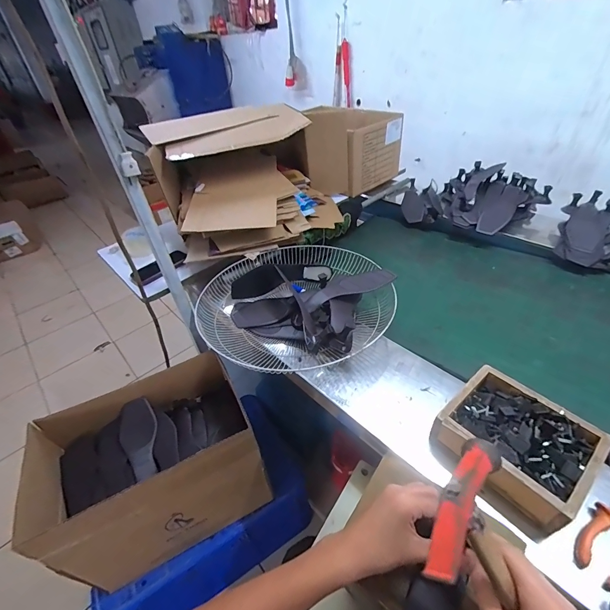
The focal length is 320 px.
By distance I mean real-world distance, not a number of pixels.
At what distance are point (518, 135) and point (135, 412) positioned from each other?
2.00m

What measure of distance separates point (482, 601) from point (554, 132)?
1.86m

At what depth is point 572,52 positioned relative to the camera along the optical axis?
53.42 inches

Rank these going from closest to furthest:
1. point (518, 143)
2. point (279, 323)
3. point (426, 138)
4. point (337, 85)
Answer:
point (279, 323) → point (518, 143) → point (426, 138) → point (337, 85)

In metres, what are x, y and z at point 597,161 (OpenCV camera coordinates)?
(1.297, -0.636, 1.422)

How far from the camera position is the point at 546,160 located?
152.0cm

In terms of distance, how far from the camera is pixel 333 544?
0.35 m

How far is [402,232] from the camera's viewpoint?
1.14 meters

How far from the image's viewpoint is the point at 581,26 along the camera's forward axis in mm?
1315

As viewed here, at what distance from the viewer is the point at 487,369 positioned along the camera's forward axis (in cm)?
53.6

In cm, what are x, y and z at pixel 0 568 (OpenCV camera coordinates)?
(-108.5, 93.7, 114.2)

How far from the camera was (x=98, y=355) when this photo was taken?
1878 millimetres

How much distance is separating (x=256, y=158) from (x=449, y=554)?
42.16 inches

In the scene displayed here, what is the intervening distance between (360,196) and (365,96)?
1.22m

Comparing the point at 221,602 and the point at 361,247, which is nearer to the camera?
the point at 221,602

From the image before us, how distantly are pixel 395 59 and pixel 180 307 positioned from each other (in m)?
1.92

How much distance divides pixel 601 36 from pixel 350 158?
46.43 inches

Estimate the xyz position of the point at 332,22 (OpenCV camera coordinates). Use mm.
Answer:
(168, -1727, 1958)

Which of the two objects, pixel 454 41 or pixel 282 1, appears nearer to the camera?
pixel 454 41

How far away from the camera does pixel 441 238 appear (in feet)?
3.54

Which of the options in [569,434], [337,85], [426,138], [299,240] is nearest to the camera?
[569,434]

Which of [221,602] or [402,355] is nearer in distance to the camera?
[221,602]

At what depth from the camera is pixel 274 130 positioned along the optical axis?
1027 millimetres
